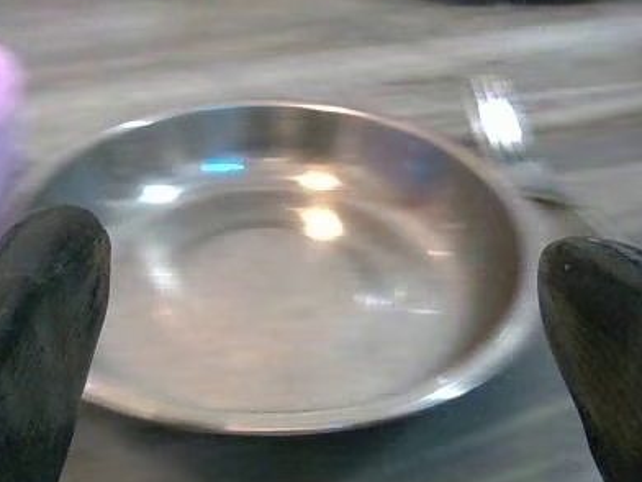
- Is the spot at 403,312 or is the spot at 67,82 the farther one from the camera?
- The spot at 67,82.
- Tell me the distance from the viewpoint to the spot at 467,23.
- 44.8 cm.
- What's the z-distance of the spot at 511,284 from the camera?
- 18.7 cm.
